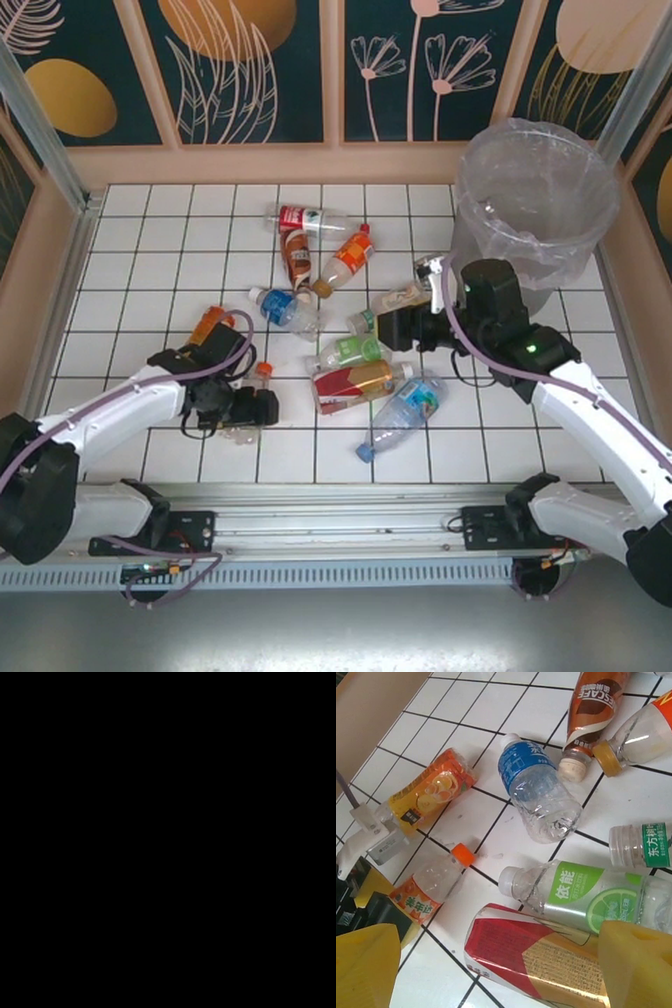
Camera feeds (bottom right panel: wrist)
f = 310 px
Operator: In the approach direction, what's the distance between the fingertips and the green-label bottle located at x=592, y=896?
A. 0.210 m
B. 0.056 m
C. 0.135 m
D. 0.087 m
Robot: C. 0.135 m
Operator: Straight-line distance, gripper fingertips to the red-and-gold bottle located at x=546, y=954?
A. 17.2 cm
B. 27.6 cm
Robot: A. 17.2 cm
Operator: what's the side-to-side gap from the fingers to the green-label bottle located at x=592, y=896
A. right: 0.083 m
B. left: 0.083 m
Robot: A. right: 0.083 m
